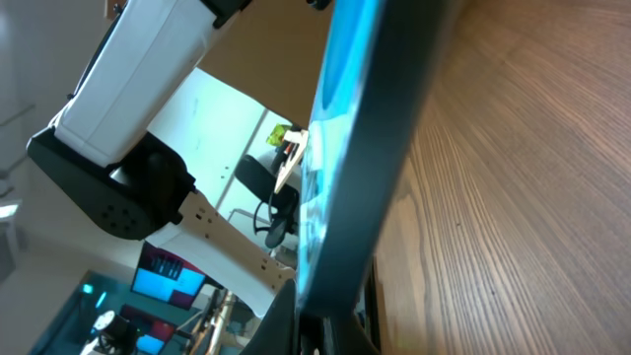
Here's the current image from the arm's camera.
**Question:** Can you tell me whether pixel (220, 264) or pixel (46, 106) is closer to the camera?
**Answer:** pixel (220, 264)

**Question:** Of pixel (455, 164) and pixel (601, 291), which has the smaller depth?
**Answer:** pixel (601, 291)

**Question:** How far does pixel (601, 291) sit from pixel (30, 22)?
**Answer:** 360.7 centimeters

**Question:** Between pixel (30, 22) and pixel (105, 266), what's closest to the camera?
**Answer:** pixel (30, 22)

**Question:** Pixel (570, 169) is how far from the camera?
**Answer:** 31.9 centimeters

**Question:** Give me the direct distance from pixel (105, 266) to pixel (220, 264).
**Answer:** 420.0 centimeters

**Question:** Pixel (46, 106) and pixel (570, 169): distance?
**Answer:** 372.8 centimeters

